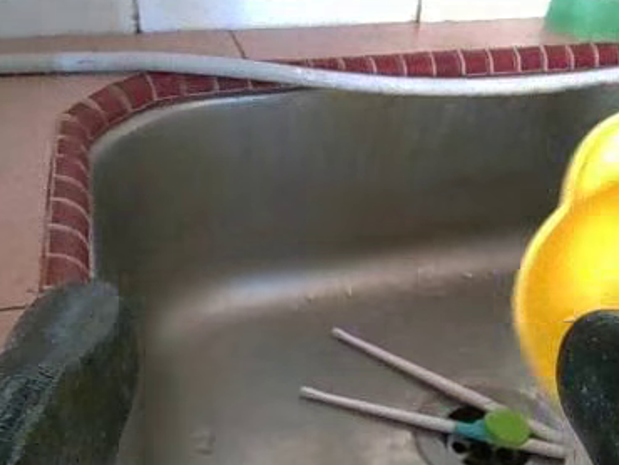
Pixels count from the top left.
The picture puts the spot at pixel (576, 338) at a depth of 0.10 m.
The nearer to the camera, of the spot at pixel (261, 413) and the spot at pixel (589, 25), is the spot at pixel (261, 413).
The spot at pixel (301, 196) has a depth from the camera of 0.43 m.
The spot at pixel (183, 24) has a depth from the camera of 0.45 m.
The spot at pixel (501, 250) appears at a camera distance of 0.49 m.
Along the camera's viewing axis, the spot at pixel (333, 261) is 0.46 m out.
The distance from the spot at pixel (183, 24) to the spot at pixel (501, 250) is 0.27 m.
